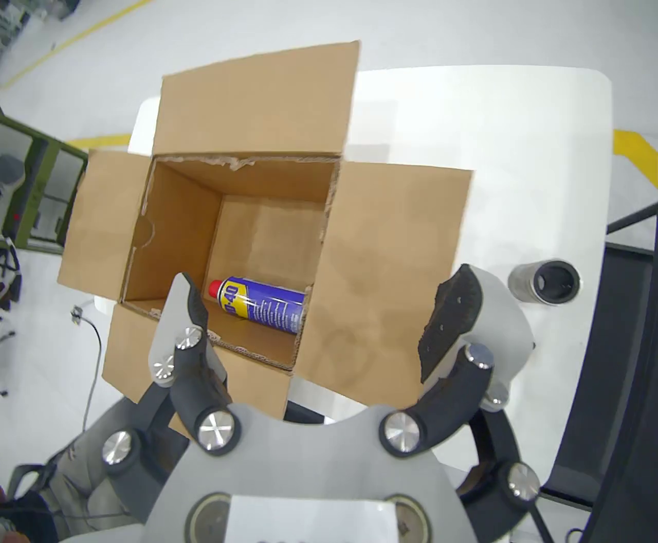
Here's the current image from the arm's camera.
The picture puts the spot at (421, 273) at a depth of 21 centimetres.
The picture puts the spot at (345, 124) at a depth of 25 centimetres.
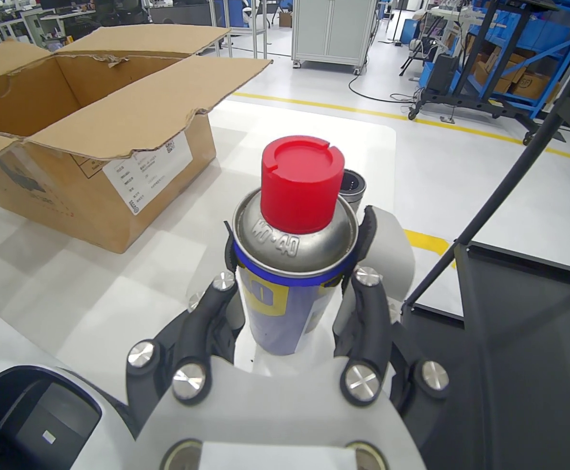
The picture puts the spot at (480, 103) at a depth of 195 centimetres.
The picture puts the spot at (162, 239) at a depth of 30 centimetres.
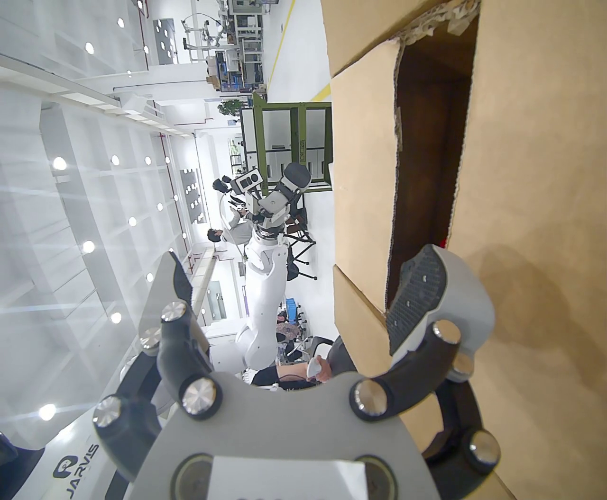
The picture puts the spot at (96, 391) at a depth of 398 centimetres.
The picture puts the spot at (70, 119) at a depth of 388 centimetres.
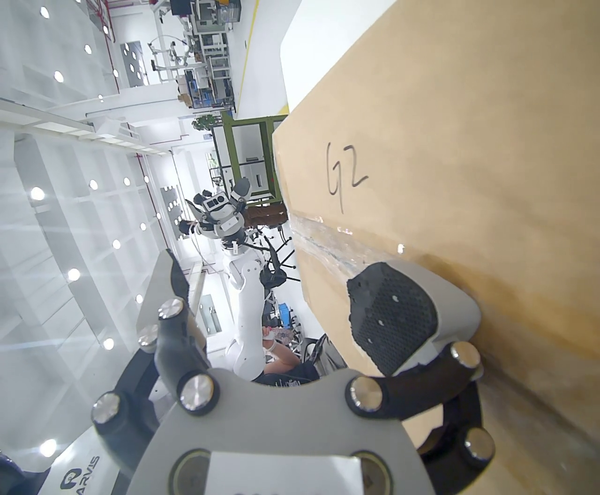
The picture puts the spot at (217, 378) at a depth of 6 centimetres.
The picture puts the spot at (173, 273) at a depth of 10 centimetres.
